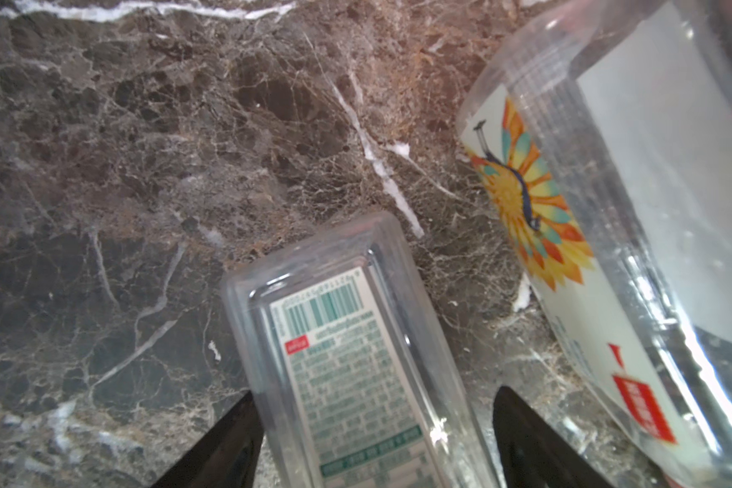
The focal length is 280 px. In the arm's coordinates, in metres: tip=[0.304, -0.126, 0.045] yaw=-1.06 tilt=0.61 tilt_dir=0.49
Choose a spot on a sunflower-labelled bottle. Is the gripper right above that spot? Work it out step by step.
Sunflower-labelled bottle: at (614, 138)
Where the gripper would land: (373, 372)
Error right in the image ≈ 0.060 m
Error up in the image ≈ 0.071 m
Image right, in the arm's axes = (cos(yaw), sin(yaw)) = (cos(-1.06), sin(-1.06)) = (0.489, -0.872)
Image up, in the arm's axes = (-sin(yaw), cos(yaw)) = (0.872, 0.489)
Move = error right × image right + error up × image up = 0.060 × (0.489, -0.872) + 0.071 × (0.872, 0.489) = (0.091, -0.018) m
Goal = tip + move = (0.304, -0.126) + (0.091, -0.018) = (0.395, -0.144) m
Distance to move = √(0.091² + (-0.018)²) = 0.093 m
Lined up (within 0.02 m)? 0.093 ≥ 0.02, so no
